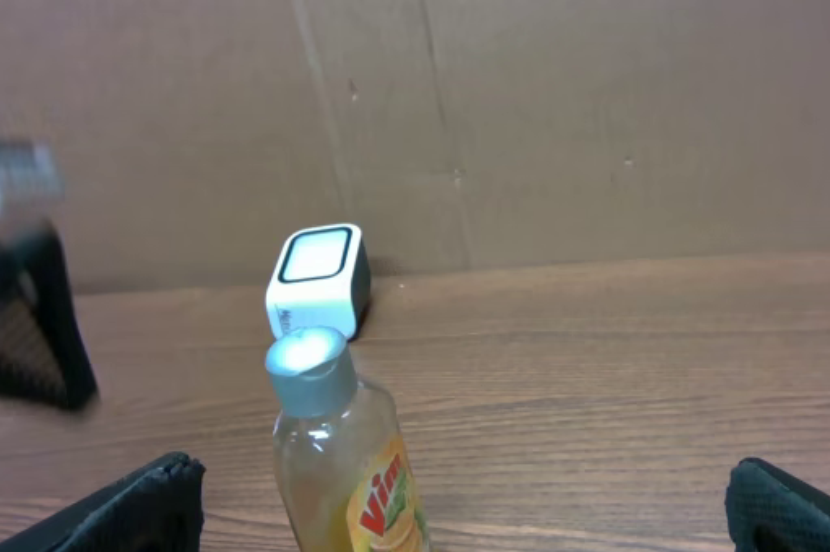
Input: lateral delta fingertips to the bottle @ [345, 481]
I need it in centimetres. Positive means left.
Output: 5.1
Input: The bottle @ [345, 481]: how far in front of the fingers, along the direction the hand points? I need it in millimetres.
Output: 83
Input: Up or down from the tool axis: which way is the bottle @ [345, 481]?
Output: down
